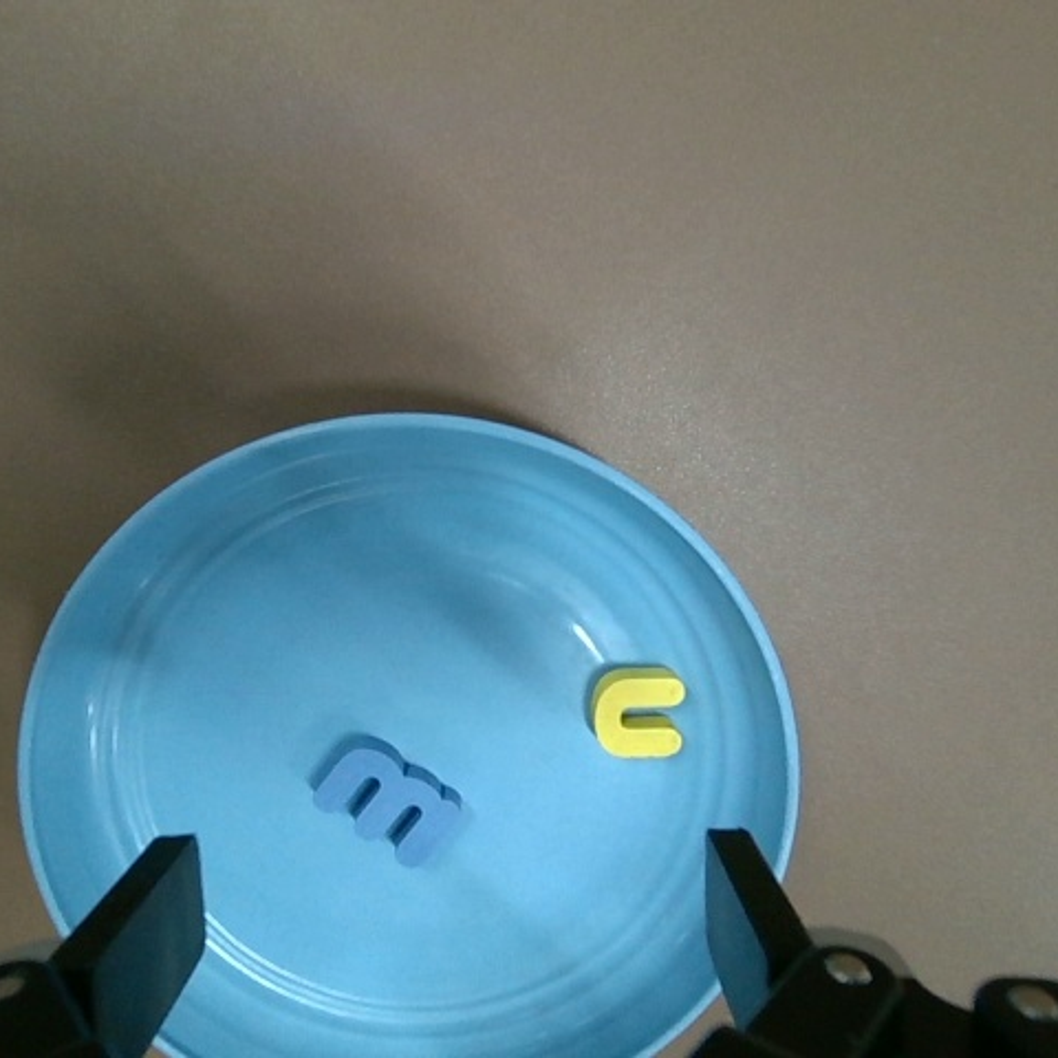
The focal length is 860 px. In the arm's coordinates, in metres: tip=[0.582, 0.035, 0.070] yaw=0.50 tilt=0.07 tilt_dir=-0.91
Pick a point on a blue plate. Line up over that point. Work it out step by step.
Blue plate: pixel (415, 583)
Where the gripper would land: (466, 704)
Offset right in the picture ~ -0.013 m
Offset up in the picture ~ 0.034 m
Picture right, in the arm's axes = (cos(yaw), sin(yaw)) = (cos(0.50), sin(0.50)) = (0.878, 0.479)
Picture up, in the arm's axes = (-sin(yaw), cos(yaw)) = (-0.479, 0.878)
Move = offset right * picture right + offset up * picture up = -0.013 * (0.878, 0.479) + 0.034 * (-0.479, 0.878) = (-0.028, 0.024) m
New position = tip + move = (0.582, 0.035) + (-0.028, 0.024) = (0.554, 0.059) m
Length of the move = sqrt((-0.028)**2 + 0.024**2) = 0.037 m
Lined up before the move (within 0.02 m)? 0.037 >= 0.02, so no
